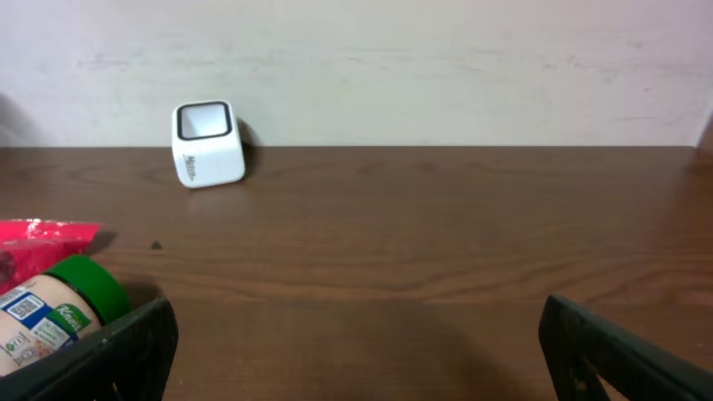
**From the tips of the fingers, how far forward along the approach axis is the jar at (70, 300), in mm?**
119mm

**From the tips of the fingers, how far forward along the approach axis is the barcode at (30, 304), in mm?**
105mm

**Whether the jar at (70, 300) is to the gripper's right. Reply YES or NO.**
NO

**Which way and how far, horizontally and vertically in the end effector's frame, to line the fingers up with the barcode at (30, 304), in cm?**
Left 20.5cm, then down 8.4cm

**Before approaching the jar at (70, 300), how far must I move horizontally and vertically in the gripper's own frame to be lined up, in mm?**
Left 192mm, then down 92mm

